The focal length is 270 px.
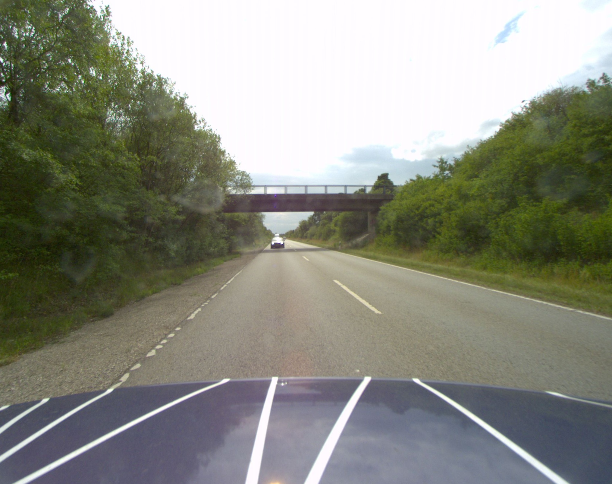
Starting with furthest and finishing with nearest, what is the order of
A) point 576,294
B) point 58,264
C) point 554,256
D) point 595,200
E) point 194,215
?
point 194,215
point 595,200
point 554,256
point 576,294
point 58,264

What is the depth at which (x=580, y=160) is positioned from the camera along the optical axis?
13.2m

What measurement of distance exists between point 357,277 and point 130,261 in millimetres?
9632

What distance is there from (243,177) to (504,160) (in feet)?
68.4

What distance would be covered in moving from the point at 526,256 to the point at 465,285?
14.8ft

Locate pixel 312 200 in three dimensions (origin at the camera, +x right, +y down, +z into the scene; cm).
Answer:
(50, -499, 3362)

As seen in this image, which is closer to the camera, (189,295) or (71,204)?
(71,204)

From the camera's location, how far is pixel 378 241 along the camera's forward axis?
2770cm

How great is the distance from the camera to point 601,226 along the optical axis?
33.4 feet

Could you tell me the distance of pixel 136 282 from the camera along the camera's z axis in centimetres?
1001

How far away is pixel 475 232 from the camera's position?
50.5ft

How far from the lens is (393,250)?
23246 millimetres

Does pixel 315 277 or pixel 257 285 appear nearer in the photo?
pixel 257 285

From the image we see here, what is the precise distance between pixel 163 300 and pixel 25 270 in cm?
361

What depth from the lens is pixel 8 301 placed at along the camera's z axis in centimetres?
525

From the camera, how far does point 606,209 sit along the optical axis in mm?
10989

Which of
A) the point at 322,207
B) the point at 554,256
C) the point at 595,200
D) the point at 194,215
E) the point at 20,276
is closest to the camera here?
the point at 20,276

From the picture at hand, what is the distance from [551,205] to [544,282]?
339 cm

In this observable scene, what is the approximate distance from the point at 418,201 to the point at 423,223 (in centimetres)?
244

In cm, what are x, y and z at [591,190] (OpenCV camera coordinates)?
(1106, -203, 1216)

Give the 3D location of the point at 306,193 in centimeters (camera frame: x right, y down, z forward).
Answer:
(-16, -575, 3273)

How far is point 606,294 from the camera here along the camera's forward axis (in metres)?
8.17
